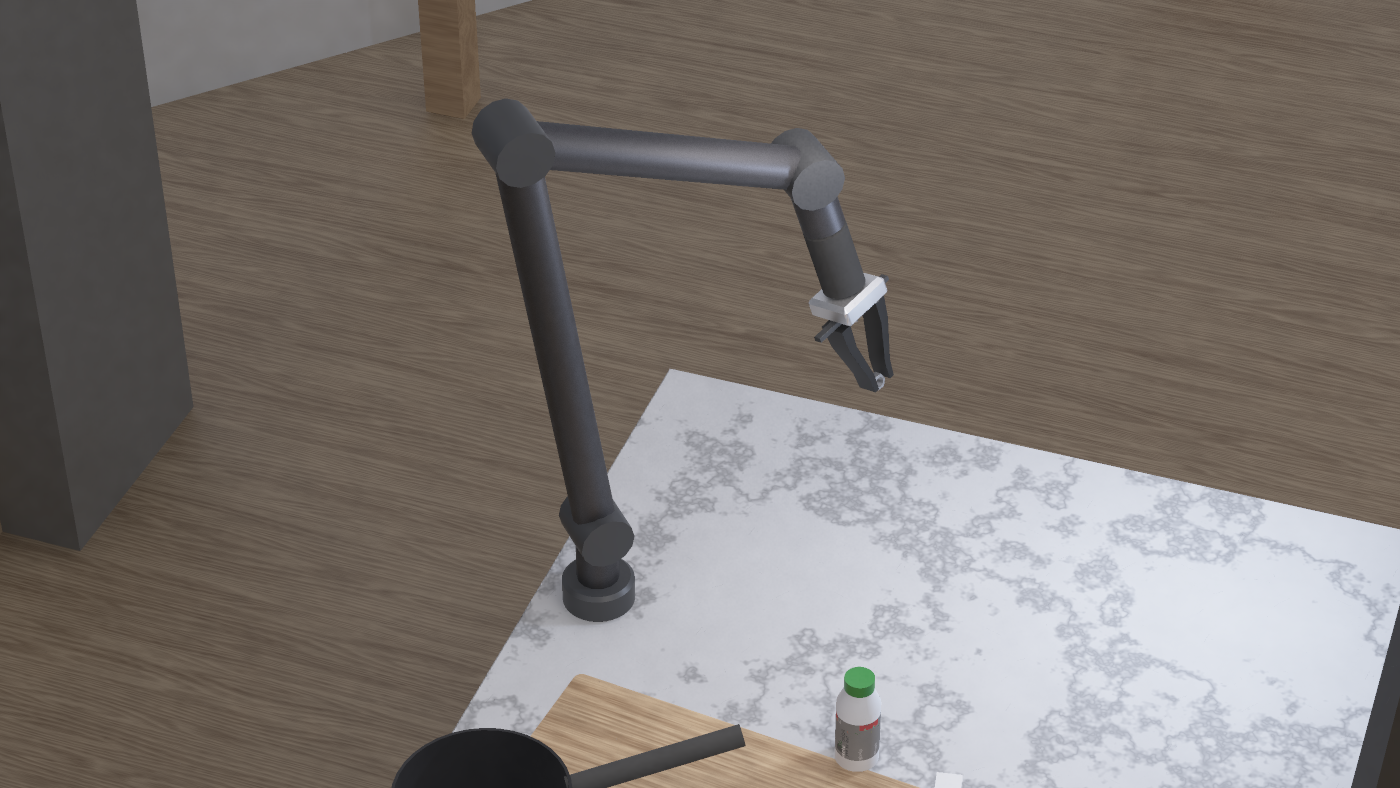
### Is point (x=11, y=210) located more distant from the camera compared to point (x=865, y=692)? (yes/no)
Yes

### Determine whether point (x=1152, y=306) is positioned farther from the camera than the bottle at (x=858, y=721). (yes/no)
Yes

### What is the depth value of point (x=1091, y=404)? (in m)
4.55 m

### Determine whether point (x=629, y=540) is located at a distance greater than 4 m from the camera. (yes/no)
No

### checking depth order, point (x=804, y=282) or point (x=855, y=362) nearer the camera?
Point (x=855, y=362)

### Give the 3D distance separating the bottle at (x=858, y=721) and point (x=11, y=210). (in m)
1.56 m

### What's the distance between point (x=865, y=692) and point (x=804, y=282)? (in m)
1.95 m

